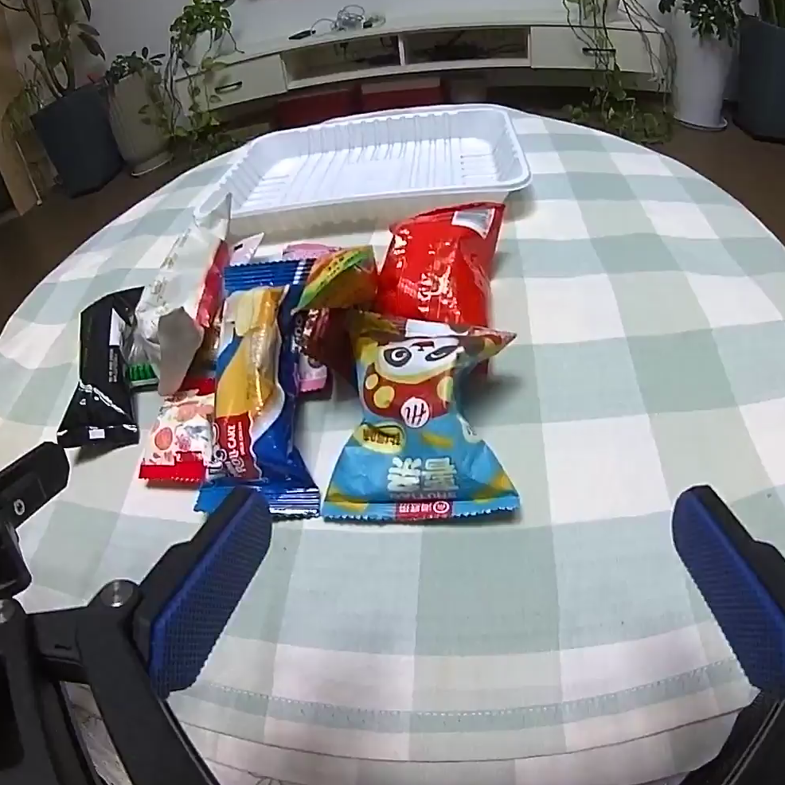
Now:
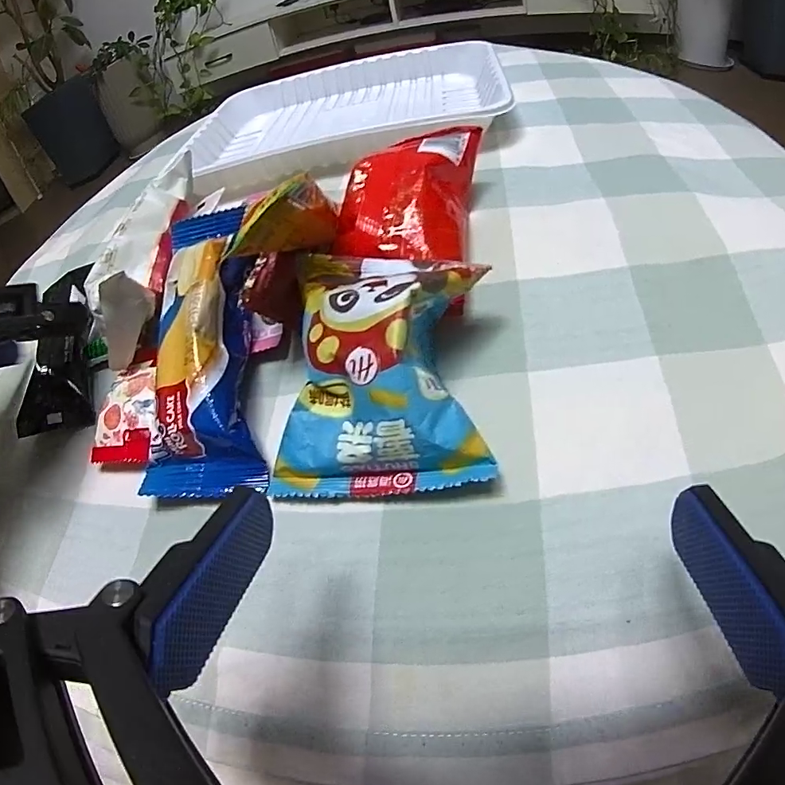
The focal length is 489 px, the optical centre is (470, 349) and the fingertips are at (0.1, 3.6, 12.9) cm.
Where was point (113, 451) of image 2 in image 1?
[163, 470]
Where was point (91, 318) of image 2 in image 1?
[138, 344]
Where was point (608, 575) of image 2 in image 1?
[608, 586]
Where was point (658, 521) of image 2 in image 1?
[647, 544]
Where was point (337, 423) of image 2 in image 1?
[388, 458]
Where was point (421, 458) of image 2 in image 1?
[459, 490]
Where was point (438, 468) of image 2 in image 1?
[471, 498]
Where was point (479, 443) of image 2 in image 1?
[505, 480]
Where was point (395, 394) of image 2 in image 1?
[443, 437]
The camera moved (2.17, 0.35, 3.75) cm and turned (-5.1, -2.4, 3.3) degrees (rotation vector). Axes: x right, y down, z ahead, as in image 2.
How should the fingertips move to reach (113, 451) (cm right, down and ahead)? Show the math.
Match in image 1: (163, 470)
Lens distortion: too large to triangulate
Estimated depth ≈ 17.0 cm
Right of the camera ≈ -15.8 cm
Down from the camera ≈ 4.5 cm
Offset = (right, down, depth) - fingertips = (-15.8, 4.5, 17.0) - (0.1, 3.6, 12.9) = (-15.9, 0.9, 4.1) cm
Between the fingers? no
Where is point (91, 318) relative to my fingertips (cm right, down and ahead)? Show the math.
Match in image 1: (138, 344)
Lens distortion: too large to triangulate
Estimated depth ≈ 21.7 cm
Right of the camera ≈ -21.7 cm
Down from the camera ≈ -1.8 cm
Offset = (right, down, depth) - fingertips = (-21.7, -1.8, 21.7) - (0.1, 3.6, 12.9) = (-21.8, -5.4, 8.8) cm
Between the fingers? no
